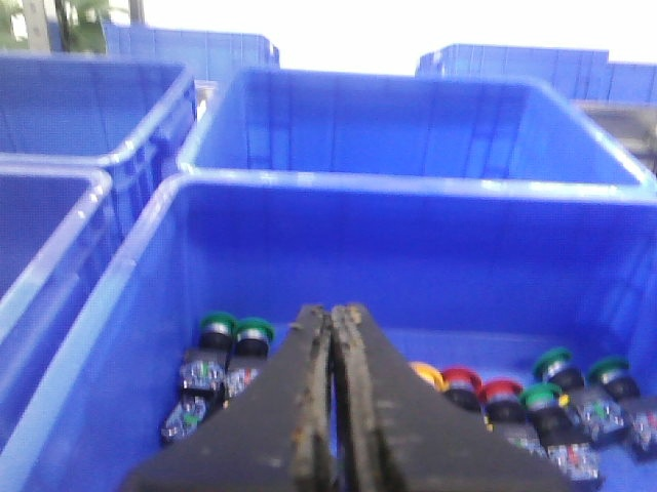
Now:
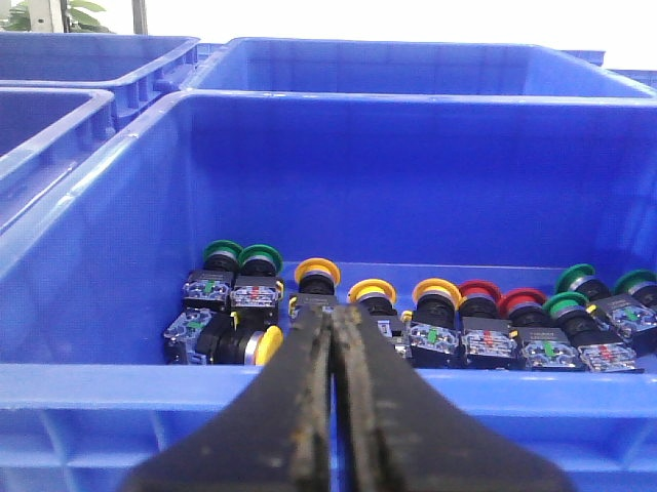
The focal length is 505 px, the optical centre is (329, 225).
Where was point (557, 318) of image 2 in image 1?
[531, 411]
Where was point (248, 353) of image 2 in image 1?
hidden
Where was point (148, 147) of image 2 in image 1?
[146, 261]
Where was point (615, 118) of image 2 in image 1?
[601, 211]
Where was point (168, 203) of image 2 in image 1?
[166, 299]
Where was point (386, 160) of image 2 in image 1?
[378, 242]
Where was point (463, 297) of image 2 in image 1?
[445, 385]
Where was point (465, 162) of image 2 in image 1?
[454, 246]
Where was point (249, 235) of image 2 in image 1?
[244, 302]
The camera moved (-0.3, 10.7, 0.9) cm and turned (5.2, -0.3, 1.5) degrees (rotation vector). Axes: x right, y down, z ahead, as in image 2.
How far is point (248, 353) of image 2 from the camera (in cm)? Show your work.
Match in image 1: hidden, so can't triangulate
Depth by eye ≈ 33.1 cm
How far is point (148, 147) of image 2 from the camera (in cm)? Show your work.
Match in image 1: (146, 261)
Lens distortion: small
Corrected for the turn = (146, 261) rotated by (-5.2, 0.3, -1.5) degrees = (149, 312)
Parallax in y = 312 - 147 = 165 px
Pixels from centre = 312 - 225 = 87 px
Depth = (focal length × move down - pixels from centre × move ahead) / parallax = (505 × 10.7 - 87 × 0.9) / 165 = (5403.5 - 78.3) / 165 = 5325.2 / 165 = 32.3 cm
